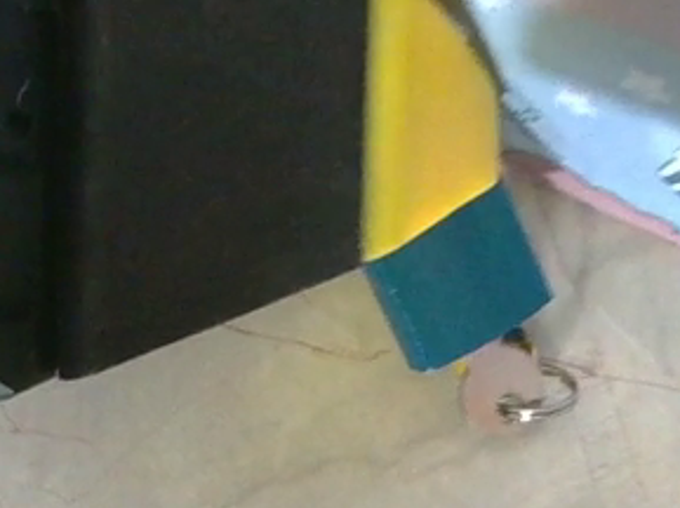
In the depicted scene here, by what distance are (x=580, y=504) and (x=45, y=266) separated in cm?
9.5

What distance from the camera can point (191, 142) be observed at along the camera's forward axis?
9.5 centimetres

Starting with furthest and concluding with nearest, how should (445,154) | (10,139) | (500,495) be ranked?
(500,495) > (445,154) > (10,139)

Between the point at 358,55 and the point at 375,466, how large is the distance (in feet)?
0.263

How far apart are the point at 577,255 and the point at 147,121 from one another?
0.094 metres

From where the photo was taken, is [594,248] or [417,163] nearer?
[417,163]

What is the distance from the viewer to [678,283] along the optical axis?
0.158m

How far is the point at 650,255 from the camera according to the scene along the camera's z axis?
0.161m

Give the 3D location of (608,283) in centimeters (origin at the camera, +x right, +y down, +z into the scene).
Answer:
(4.5, 0.5, 16.0)

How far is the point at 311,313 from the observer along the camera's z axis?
0.560ft

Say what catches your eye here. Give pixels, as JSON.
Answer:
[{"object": "ring", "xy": [516, 391]}]

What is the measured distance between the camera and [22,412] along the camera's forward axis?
0.583 feet

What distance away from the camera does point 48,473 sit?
17.2cm

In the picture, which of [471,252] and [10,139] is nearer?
[10,139]

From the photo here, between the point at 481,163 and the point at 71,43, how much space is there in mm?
58

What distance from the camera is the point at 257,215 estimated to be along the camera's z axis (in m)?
0.100

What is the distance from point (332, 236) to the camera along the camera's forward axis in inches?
4.13

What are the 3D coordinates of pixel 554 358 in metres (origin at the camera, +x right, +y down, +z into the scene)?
(0.036, 0.018, 0.158)
